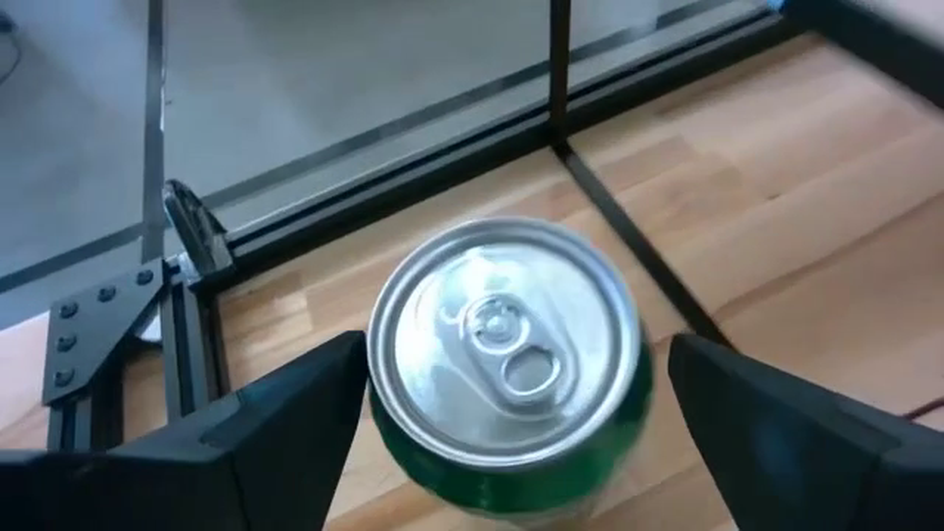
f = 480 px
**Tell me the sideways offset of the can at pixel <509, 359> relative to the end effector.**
4 millimetres to the left.

